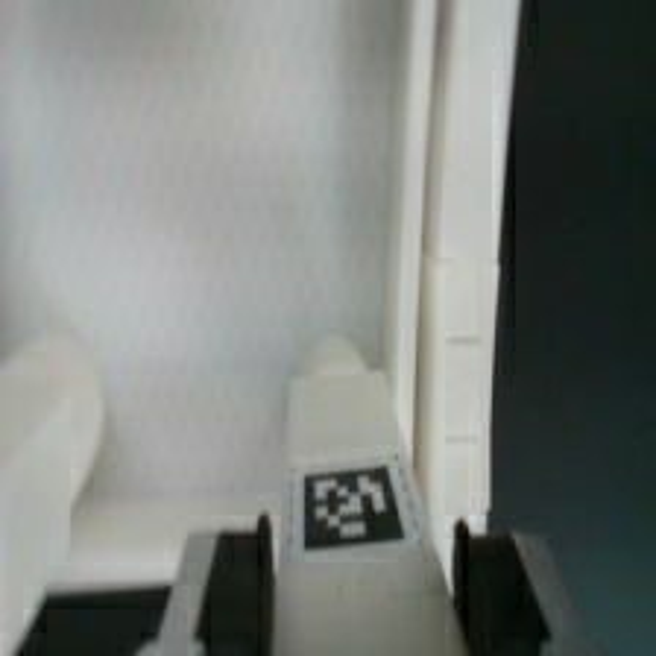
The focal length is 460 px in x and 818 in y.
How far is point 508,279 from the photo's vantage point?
0.611 ft

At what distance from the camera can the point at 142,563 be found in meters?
0.163

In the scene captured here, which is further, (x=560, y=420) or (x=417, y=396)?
(x=560, y=420)

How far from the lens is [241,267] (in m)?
0.176

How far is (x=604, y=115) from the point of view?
180mm

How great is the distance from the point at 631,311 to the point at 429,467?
3.90 inches

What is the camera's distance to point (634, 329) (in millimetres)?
194

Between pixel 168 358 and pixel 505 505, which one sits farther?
pixel 505 505

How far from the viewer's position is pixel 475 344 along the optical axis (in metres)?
0.159

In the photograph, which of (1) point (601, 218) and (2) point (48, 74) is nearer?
(2) point (48, 74)

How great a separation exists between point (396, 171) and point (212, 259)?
0.233 feet

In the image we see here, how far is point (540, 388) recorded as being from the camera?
0.194 m

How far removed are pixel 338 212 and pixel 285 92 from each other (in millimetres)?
31

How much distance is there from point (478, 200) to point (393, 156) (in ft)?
0.112

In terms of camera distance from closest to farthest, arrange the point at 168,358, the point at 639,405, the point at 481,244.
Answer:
the point at 481,244 → the point at 168,358 → the point at 639,405

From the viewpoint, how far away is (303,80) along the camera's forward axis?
0.549 feet

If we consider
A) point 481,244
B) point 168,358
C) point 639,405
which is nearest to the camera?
point 481,244

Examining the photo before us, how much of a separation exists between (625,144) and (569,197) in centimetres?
2.4

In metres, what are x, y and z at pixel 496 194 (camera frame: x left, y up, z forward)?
(-0.054, 0.024, 0.152)

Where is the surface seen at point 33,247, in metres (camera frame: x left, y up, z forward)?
(0.108, 0.015, 0.168)

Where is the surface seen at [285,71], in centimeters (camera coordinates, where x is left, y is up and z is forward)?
(1.7, 5.1, 16.6)

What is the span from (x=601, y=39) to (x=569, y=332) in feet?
0.213

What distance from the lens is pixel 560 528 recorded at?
0.669ft
